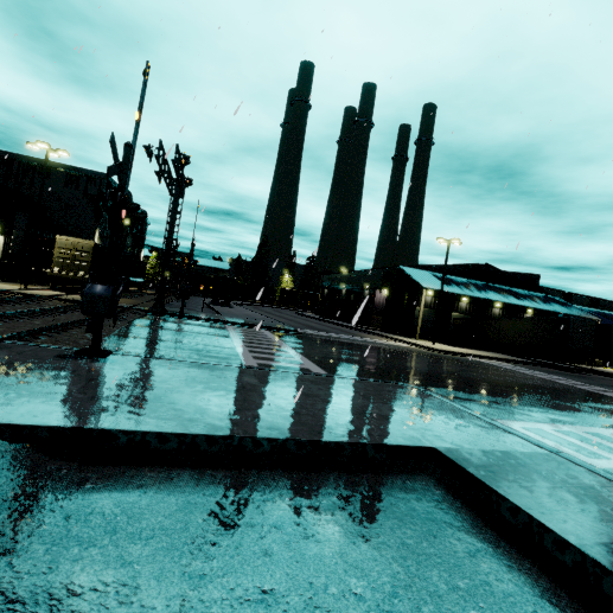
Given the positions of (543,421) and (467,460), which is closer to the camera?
(467,460)

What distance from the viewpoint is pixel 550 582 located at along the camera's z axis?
3.94m

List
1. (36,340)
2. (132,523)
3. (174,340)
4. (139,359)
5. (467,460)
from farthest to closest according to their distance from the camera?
(174,340), (36,340), (139,359), (467,460), (132,523)

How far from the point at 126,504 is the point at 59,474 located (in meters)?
1.06

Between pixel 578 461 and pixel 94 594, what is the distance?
728cm

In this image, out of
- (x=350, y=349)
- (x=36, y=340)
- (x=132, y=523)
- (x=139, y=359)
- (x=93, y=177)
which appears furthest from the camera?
(x=93, y=177)

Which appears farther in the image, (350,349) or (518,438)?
(350,349)

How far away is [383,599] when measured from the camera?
3376 mm

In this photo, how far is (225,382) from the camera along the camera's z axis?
27.7 ft

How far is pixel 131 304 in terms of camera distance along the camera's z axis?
26719 mm

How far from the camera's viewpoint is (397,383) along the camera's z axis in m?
11.6

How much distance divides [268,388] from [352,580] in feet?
17.0

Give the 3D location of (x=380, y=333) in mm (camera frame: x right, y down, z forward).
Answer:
(7729, 2927, 39614)

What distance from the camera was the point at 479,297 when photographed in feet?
131

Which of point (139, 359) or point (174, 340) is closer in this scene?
point (139, 359)

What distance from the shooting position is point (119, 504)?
4095 mm

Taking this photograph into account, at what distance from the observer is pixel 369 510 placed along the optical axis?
15.9ft

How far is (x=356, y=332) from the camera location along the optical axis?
4001 centimetres

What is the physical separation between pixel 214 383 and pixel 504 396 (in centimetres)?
1106

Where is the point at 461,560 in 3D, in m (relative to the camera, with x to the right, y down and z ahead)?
(1.68, 2.74, 4.10)

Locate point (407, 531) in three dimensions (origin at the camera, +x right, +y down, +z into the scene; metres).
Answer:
(1.19, 2.66, 4.49)

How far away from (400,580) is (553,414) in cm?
1086

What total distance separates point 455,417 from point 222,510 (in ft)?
19.4
